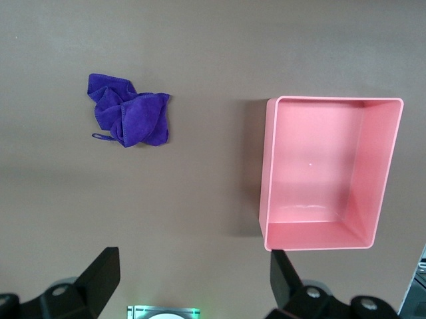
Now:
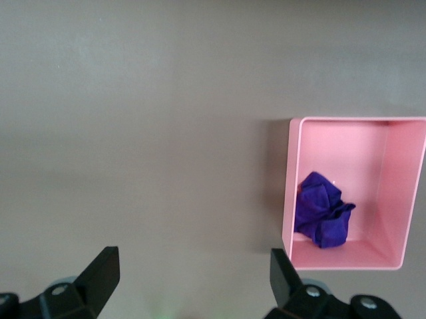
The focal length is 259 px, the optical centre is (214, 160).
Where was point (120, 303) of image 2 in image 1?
hidden
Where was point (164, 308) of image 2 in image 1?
[141, 294]
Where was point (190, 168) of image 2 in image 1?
[164, 150]
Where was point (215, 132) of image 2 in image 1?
[190, 112]
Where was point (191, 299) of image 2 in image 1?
[168, 284]
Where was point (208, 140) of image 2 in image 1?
[182, 121]
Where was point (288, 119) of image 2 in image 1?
[265, 100]
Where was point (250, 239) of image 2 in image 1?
[227, 222]
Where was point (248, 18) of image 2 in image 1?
out of view
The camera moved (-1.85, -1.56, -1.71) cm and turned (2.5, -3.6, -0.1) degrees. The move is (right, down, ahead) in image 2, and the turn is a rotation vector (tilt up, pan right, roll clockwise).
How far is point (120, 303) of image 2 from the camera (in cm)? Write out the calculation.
Same point in image 1: hidden, so can't triangulate
Depth by eye ~ 69.2 cm
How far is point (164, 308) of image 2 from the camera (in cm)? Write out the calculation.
Same point in image 1: (141, 294)
Lens distortion: small
Without the rotation = (141, 294) rotated by (-2.5, 3.6, 0.1) degrees = (157, 306)
Disparity in x = 157 - 164 = -7 px, too small to triangulate
Depth by eye ~ 69.5 cm
